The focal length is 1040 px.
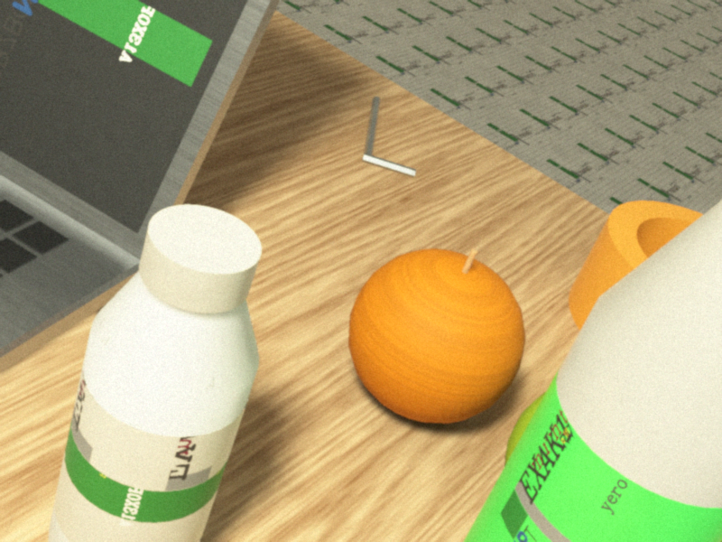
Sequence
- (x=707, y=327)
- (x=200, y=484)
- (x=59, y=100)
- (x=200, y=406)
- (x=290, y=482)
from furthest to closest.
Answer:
(x=59, y=100)
(x=290, y=482)
(x=200, y=484)
(x=200, y=406)
(x=707, y=327)

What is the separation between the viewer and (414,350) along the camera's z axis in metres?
0.389

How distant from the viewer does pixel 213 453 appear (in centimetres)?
29.3

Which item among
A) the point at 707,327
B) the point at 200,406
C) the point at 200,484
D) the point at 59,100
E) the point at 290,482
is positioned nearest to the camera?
the point at 707,327

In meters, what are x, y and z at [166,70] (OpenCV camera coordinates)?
(-0.080, -0.083, 0.429)

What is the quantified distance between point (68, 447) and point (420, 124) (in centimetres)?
40.1

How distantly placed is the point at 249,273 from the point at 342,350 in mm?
186

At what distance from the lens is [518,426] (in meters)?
0.386

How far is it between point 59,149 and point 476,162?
0.913 feet

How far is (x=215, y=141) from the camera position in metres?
0.561

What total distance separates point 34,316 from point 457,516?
17.6 centimetres

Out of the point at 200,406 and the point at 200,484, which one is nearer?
the point at 200,406

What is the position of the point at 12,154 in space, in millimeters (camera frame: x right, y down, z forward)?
(-152, -51, 453)

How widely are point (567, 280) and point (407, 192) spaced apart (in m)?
0.100

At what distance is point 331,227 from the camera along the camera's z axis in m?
0.528

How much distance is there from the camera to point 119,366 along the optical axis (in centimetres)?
27.3

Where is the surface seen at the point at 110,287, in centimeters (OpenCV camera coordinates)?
(-10.1, 0.7, 42.0)

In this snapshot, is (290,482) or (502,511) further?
(290,482)

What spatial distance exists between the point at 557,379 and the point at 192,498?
11.0 cm

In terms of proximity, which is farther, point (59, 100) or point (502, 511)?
point (59, 100)

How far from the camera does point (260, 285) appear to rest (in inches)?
18.48

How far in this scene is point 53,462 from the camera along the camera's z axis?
35.4 cm

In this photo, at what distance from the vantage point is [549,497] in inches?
10.82
